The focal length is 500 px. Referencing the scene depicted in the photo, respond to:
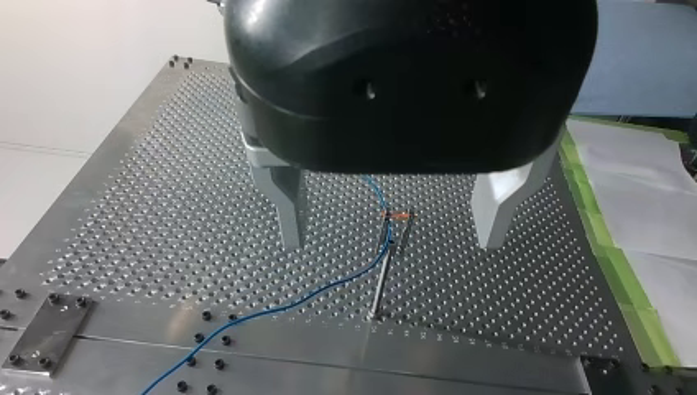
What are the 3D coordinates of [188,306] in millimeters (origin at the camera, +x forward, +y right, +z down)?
(590, -196, 111)

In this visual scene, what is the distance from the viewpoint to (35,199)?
1674 mm

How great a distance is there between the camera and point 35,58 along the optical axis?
5.238ft

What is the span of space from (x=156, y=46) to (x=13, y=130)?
2.290ft

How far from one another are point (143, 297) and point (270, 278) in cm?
15.0

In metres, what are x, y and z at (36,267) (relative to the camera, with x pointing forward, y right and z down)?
(0.607, -0.384, 0.066)

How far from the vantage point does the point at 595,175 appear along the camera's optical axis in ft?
3.076

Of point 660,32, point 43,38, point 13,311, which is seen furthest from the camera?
point 43,38

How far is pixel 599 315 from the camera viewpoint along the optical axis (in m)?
0.664

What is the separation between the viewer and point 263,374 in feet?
1.760

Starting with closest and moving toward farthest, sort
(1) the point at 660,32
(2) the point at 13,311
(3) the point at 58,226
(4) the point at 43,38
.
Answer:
1. (2) the point at 13,311
2. (3) the point at 58,226
3. (1) the point at 660,32
4. (4) the point at 43,38

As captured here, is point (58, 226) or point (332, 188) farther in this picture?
point (332, 188)

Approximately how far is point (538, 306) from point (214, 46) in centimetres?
126.3

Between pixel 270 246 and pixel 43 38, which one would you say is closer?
pixel 270 246

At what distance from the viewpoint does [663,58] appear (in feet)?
4.071

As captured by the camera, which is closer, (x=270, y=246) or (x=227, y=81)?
(x=270, y=246)

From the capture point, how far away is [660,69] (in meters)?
1.217

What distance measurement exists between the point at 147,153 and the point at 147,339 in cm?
36.4

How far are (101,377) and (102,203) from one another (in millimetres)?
284

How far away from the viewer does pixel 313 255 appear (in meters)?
0.680

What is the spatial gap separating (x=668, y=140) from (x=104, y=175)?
111.8cm

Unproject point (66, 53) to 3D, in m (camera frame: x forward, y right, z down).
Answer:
(1.578, -0.906, -0.503)

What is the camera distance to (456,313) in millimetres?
635
